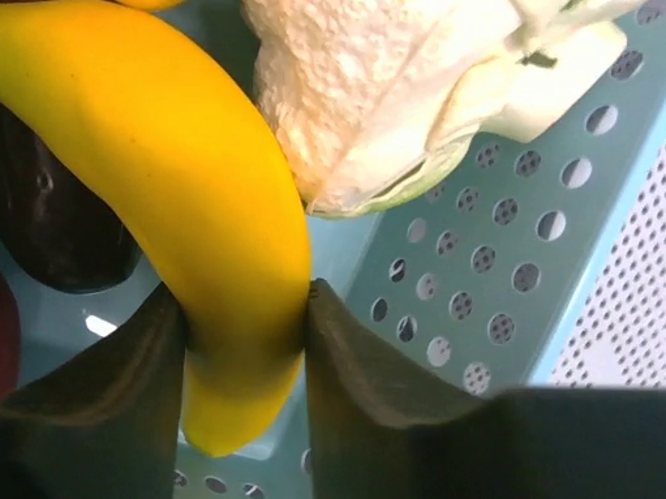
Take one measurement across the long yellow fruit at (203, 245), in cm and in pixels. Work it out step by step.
Actual size ≈ 9.7 cm
Opposite edges: (44, 3), (293, 382)
Apparent size = √((293 - 44)² + (382 - 3)²) = 453 px
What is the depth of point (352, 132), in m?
0.108
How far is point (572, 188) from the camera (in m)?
0.143
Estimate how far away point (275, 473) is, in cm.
18.6
